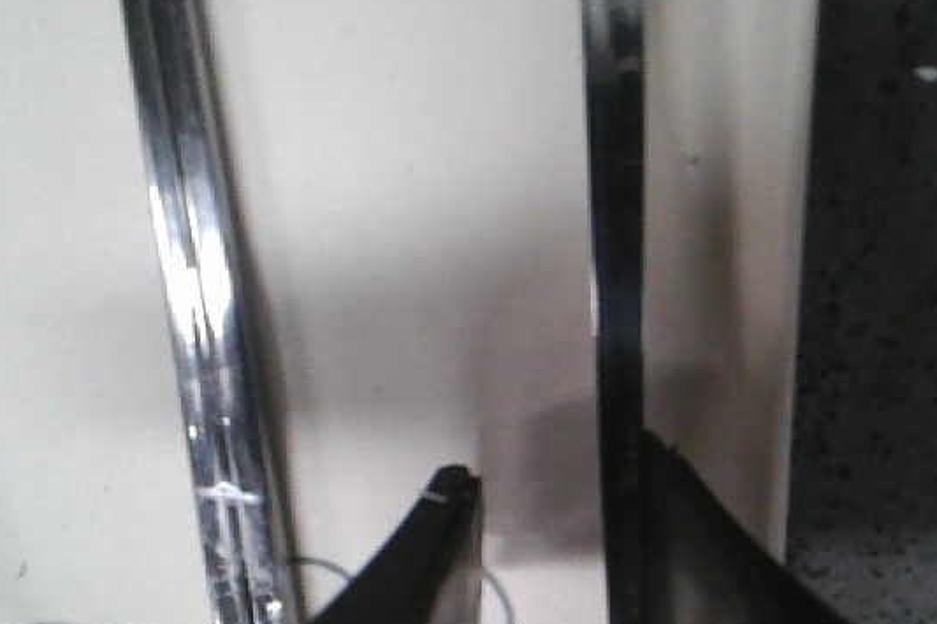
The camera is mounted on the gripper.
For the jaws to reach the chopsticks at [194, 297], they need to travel 53 mm to the left, 27 mm up and 16 mm forward.
